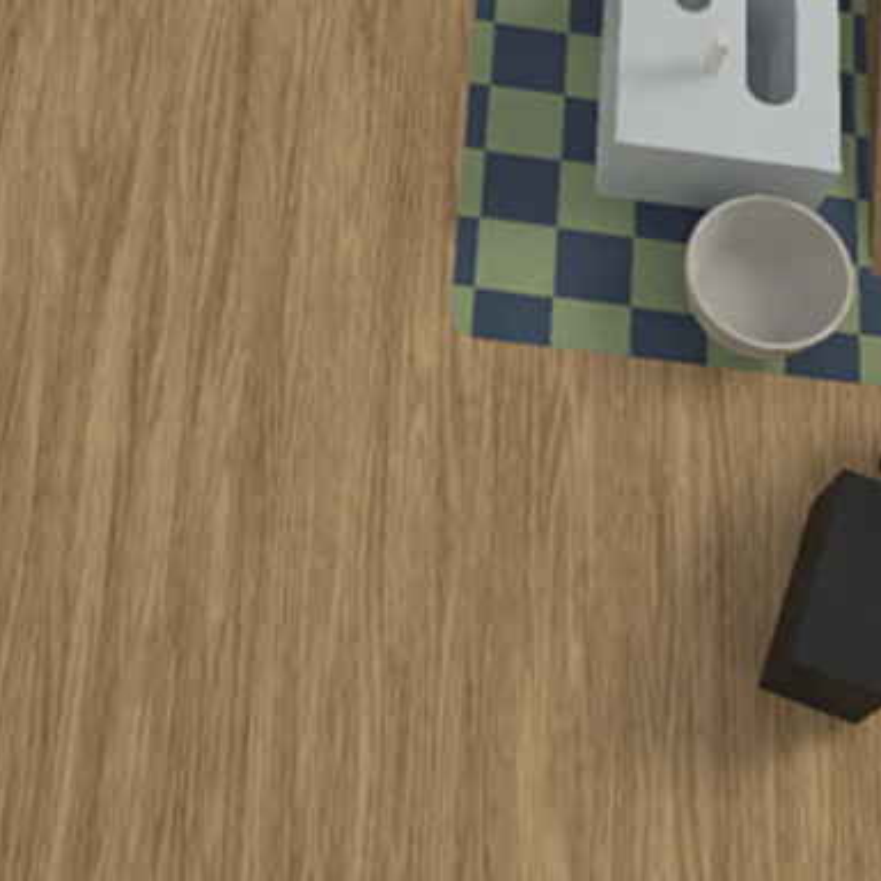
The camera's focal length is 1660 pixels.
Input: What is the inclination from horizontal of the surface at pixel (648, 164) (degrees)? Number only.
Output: 90
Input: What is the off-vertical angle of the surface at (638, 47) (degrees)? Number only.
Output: 90
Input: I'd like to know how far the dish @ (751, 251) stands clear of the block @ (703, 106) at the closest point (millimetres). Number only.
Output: 7
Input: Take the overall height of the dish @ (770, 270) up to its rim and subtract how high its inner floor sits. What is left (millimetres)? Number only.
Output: 28
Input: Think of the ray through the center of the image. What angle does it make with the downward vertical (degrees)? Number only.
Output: 22
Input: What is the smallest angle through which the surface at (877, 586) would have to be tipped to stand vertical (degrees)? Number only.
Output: 90
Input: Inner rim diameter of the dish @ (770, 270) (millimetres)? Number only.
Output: 78
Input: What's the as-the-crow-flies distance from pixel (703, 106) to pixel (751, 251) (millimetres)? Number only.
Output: 78
